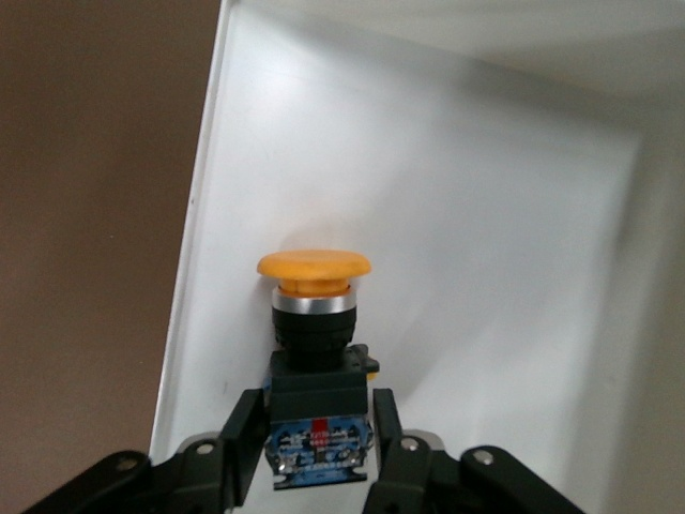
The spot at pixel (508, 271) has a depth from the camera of 17.6 centimetres.
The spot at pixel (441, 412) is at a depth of 17.8 centimetres.
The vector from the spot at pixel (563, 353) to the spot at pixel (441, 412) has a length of 6.1 centimetres.
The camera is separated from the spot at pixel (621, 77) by 16.5 centimetres.
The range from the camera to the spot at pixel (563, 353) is 18.4 centimetres.
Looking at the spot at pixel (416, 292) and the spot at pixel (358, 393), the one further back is the spot at pixel (416, 292).
